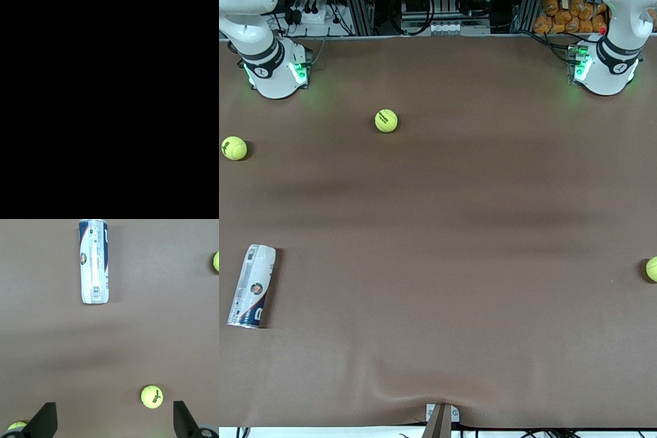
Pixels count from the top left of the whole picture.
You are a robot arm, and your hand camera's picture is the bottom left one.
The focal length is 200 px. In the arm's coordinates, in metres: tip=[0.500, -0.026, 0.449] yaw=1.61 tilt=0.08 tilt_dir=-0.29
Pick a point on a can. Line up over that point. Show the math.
Can: at (94, 260)
Going straight down, the gripper lands at: (127, 323)
Gap right in the image ≈ -0.082 m
Gap up in the image ≈ 0.172 m
Image right, in the arm's axes = (cos(yaw), sin(yaw)) = (cos(1.61), sin(1.61)) = (-0.039, 0.999)
Image up, in the arm's axes = (-sin(yaw), cos(yaw)) = (-0.999, -0.039)
Move = gap right × image right + gap up × image up = -0.082 × (-0.039, 0.999) + 0.172 × (-0.999, -0.039) = (-0.169, -0.089) m
Goal = tip + move = (0.500, -0.026) + (-0.169, -0.089) = (0.331, -0.115) m
Length of the move = √((-0.169)² + (-0.089)²) = 0.191 m
Lined up before moving (within 0.02 m)? 0.191 ≥ 0.02, so no
